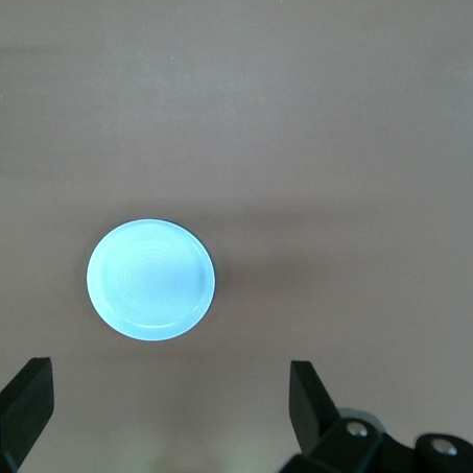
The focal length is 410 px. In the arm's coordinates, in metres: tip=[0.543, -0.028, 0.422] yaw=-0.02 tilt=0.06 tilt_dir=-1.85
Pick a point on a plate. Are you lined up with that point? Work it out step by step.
Plate: pixel (150, 281)
Spot straight below the gripper: (196, 213)
Error right in the picture: about -0.069 m
Error up in the picture: about -0.100 m
Picture right, in the arm's axes = (cos(yaw), sin(yaw)) = (cos(-0.02), sin(-0.02)) = (1.000, -0.020)
Picture up, in the arm's axes = (-sin(yaw), cos(yaw)) = (0.020, 1.000)
Move = error right * picture right + error up * picture up = -0.069 * (1.000, -0.020) + (-0.100) * (0.020, 1.000) = (-0.071, -0.099) m
New position = tip + move = (0.543, -0.028) + (-0.071, -0.099) = (0.472, -0.127) m
Distance to move = sqrt((-0.071)^2 + (-0.099)^2) = 0.122 m
Lined up (within 0.02 m)? 0.122 >= 0.02, so no
